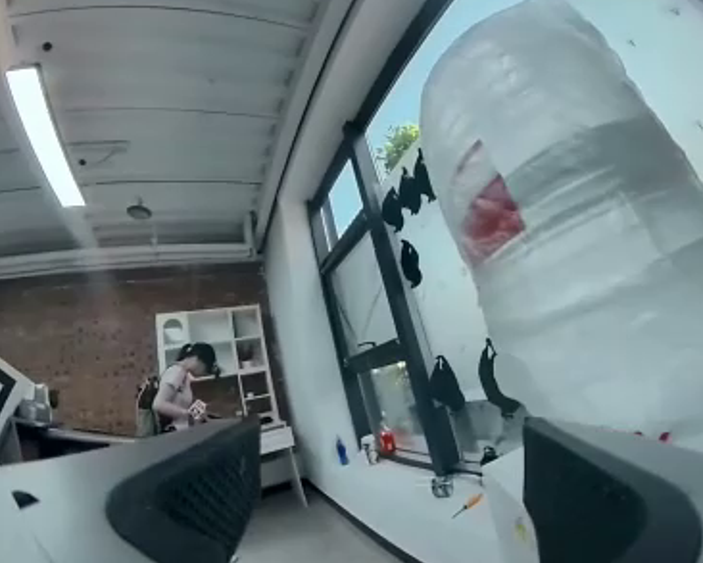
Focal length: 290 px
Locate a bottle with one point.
(x=592, y=246)
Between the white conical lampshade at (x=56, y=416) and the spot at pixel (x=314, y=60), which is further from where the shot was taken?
Not in this picture
